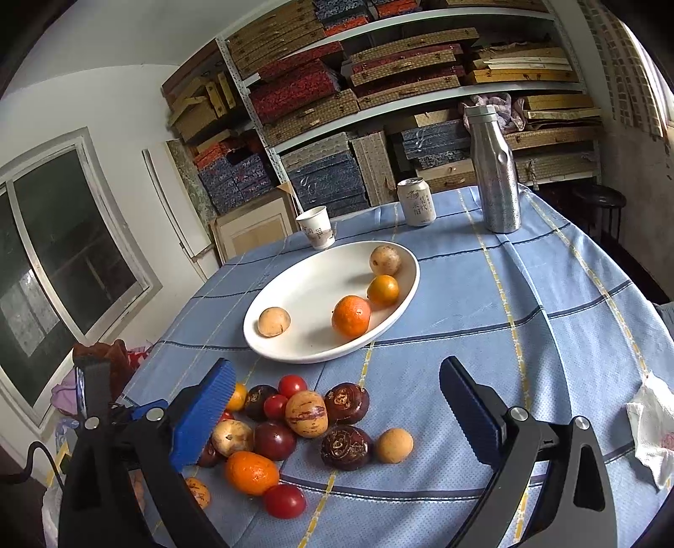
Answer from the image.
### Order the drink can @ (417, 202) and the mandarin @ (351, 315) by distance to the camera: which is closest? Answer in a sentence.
In this photo, of the drink can @ (417, 202) and the mandarin @ (351, 315), the one closer to the camera is the mandarin.

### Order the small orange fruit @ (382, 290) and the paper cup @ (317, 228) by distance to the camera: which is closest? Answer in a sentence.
In this photo, of the small orange fruit @ (382, 290) and the paper cup @ (317, 228), the one closer to the camera is the small orange fruit.

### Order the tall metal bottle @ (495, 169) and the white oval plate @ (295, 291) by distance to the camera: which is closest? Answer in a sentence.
In this photo, of the tall metal bottle @ (495, 169) and the white oval plate @ (295, 291), the one closer to the camera is the tall metal bottle.

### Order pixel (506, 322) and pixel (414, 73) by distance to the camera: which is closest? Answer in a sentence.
In this photo, of pixel (506, 322) and pixel (414, 73), the one closer to the camera is pixel (506, 322).

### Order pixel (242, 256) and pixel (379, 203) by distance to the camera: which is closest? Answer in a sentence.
In this photo, of pixel (242, 256) and pixel (379, 203), the one closer to the camera is pixel (242, 256).

